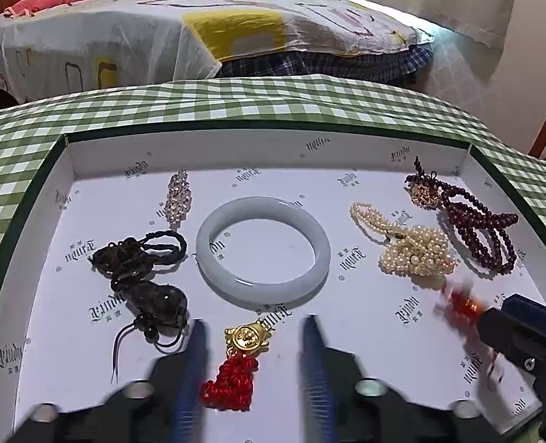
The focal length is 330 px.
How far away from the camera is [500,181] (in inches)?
8.66

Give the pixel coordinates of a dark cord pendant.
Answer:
[146,288]

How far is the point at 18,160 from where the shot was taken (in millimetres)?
214

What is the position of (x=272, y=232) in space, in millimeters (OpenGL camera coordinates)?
(0, -6, -183)

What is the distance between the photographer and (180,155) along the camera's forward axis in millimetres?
209

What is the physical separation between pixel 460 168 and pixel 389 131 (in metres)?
0.094

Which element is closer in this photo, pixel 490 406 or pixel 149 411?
pixel 149 411

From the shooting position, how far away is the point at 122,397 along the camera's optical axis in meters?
0.068

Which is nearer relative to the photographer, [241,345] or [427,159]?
[241,345]

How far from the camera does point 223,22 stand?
43.5 centimetres

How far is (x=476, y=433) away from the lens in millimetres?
54

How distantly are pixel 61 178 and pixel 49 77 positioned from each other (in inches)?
32.36

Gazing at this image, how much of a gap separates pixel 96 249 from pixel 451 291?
0.665 feet

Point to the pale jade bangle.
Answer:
(262,258)

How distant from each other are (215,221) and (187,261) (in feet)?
0.089

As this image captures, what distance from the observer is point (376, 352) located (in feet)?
0.446

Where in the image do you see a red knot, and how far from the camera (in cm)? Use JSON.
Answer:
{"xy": [237, 366], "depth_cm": 11.3}

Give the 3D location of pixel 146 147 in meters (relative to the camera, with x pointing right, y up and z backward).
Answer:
(-0.083, 0.050, -0.200)

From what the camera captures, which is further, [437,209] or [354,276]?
[437,209]

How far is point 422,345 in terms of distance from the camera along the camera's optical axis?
141 mm
